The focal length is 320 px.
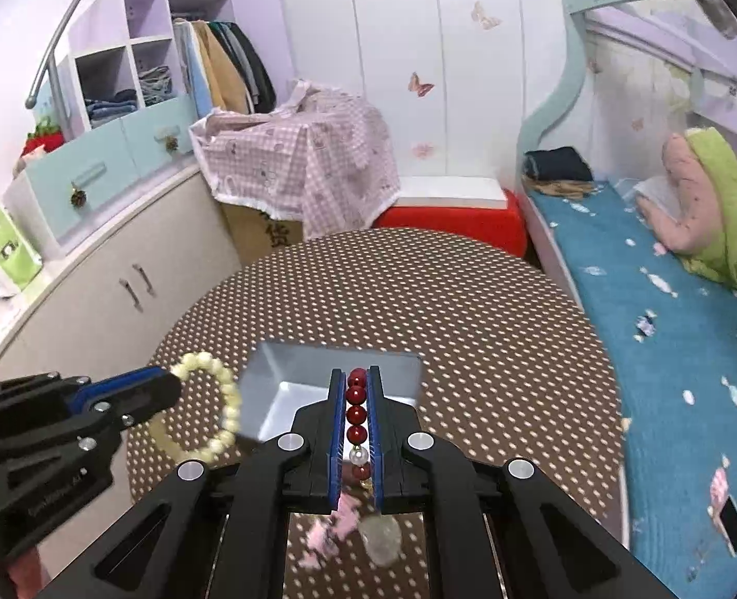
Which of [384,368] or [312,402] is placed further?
[312,402]

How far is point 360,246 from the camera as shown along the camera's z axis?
0.510 meters

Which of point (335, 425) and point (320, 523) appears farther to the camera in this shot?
point (320, 523)

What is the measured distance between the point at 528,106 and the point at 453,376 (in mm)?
1576

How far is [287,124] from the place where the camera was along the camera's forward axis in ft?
2.985

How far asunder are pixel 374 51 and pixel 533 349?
5.128 feet

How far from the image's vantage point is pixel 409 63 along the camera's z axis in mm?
1241

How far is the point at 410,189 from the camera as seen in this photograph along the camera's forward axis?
4.898 ft

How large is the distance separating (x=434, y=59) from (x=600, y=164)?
104.0cm

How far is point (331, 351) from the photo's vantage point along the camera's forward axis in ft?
0.871

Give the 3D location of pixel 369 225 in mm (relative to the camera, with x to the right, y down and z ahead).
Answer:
(6, -314, 1332)

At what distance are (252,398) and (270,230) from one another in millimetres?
1006

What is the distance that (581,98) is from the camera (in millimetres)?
1104

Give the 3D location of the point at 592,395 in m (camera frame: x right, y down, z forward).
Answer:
(0.230, 0.096, 0.258)

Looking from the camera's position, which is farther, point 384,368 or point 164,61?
point 164,61

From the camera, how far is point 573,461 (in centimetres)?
21.2

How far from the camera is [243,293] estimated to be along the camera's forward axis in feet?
1.487

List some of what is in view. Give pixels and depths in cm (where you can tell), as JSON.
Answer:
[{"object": "round table", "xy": [437, 312], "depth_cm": 37.7}, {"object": "cream bracelet", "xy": [229, 411]}, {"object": "box", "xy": [297, 400]}, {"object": "red bead bracelet", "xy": [358, 415]}, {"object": "red stool", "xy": [458, 218], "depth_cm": 137.4}, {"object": "blue sheet", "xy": [670, 322]}]
